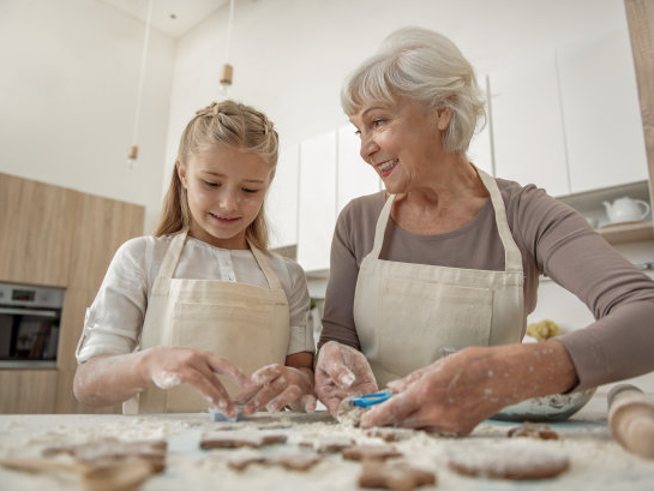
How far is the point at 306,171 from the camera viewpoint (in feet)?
11.3

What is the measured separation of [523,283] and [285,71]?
360cm

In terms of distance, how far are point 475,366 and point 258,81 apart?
4278 millimetres

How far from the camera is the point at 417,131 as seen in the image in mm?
1188

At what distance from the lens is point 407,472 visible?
1.46ft

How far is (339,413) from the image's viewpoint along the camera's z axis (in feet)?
2.81

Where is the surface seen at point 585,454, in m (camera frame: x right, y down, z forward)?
(0.29, 0.23, 0.56)

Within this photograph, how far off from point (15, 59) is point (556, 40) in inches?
163

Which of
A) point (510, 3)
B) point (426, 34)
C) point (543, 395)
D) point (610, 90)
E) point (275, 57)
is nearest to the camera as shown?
point (543, 395)

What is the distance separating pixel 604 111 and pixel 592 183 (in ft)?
1.02

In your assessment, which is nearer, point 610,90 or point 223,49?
point 610,90

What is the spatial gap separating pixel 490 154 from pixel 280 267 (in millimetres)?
1507

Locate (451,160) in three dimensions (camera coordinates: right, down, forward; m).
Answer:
(0.32, -0.22, 1.27)

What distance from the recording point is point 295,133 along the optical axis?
405cm

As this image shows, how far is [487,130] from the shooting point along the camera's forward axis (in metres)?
2.48

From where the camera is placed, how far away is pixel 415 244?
1243 millimetres

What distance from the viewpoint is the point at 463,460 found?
48cm

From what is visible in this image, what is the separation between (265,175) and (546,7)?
7.44 ft

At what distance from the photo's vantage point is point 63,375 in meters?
3.44

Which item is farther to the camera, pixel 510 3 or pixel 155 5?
pixel 155 5

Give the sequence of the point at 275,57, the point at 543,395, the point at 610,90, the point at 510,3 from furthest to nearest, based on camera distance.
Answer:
the point at 275,57
the point at 510,3
the point at 610,90
the point at 543,395

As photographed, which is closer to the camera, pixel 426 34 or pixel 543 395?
pixel 543 395

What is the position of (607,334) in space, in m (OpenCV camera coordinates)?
(0.41, 0.13, 0.72)
